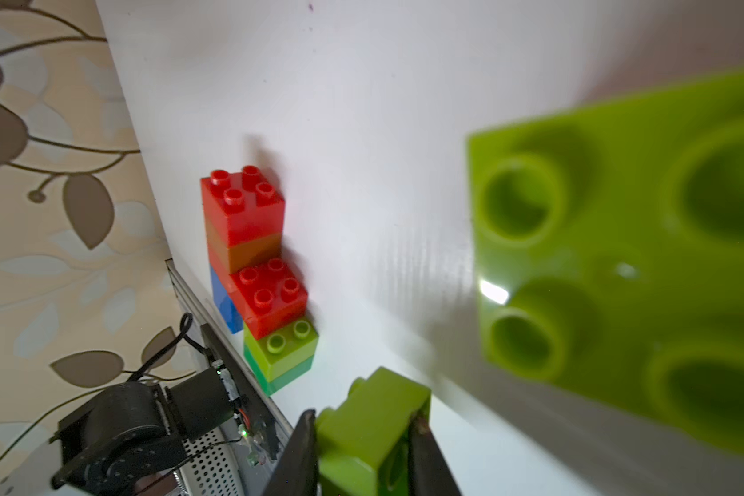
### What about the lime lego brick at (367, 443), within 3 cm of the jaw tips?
Yep

